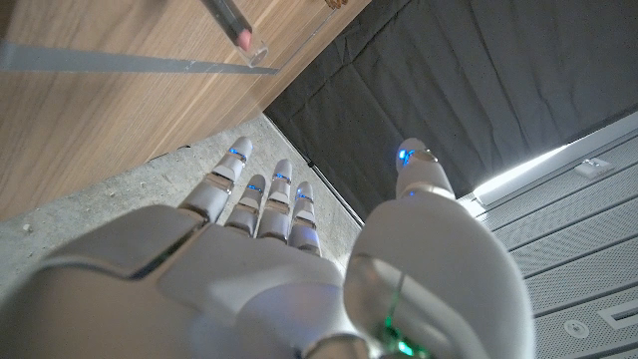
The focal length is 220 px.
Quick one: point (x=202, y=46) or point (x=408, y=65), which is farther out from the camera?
point (x=408, y=65)
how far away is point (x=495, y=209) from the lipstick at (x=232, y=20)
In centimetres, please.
215.4
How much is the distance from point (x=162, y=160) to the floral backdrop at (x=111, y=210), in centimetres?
not in view
